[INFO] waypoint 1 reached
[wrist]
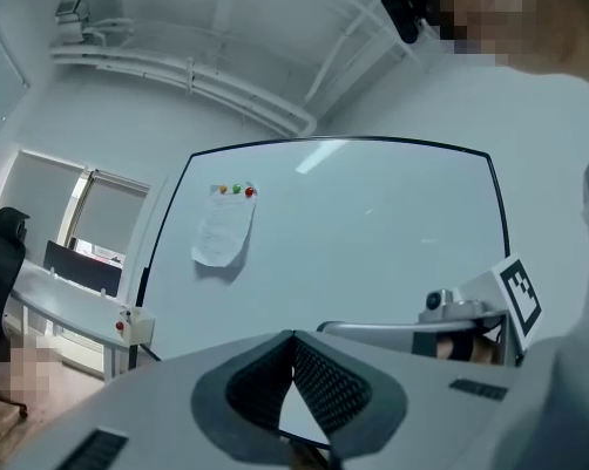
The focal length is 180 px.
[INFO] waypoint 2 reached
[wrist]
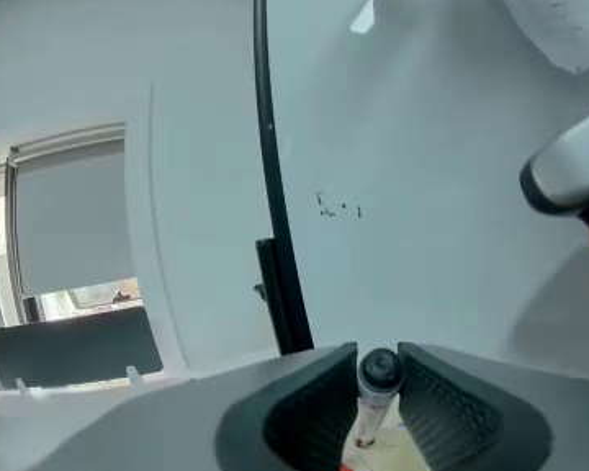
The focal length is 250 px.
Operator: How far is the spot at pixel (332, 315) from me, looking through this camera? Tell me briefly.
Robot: It's roughly 24.8 centimetres from the lens.
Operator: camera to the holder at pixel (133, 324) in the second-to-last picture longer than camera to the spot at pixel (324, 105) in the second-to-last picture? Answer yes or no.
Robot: no
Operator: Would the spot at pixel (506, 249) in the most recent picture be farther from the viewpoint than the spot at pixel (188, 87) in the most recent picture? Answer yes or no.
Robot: no
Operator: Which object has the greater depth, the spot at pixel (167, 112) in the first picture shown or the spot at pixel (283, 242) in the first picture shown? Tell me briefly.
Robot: It's the spot at pixel (167, 112) in the first picture shown.
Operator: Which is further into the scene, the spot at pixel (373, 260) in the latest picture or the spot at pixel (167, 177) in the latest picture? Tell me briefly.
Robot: It's the spot at pixel (167, 177) in the latest picture.
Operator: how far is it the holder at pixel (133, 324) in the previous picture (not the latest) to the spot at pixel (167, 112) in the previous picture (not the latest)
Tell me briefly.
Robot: Around 197.1 centimetres.
